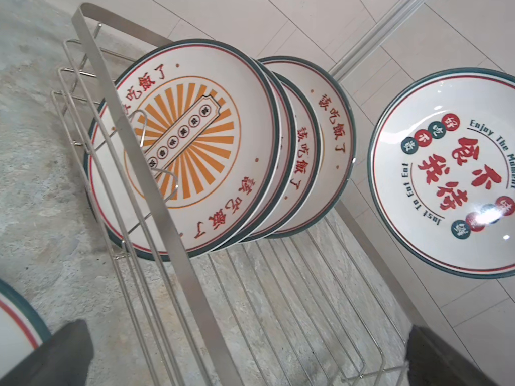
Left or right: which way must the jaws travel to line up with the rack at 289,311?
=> right
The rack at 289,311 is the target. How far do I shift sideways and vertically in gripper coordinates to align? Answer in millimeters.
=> right: 54 mm and down: 265 mm
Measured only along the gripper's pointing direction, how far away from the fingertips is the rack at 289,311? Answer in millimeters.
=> 221 mm
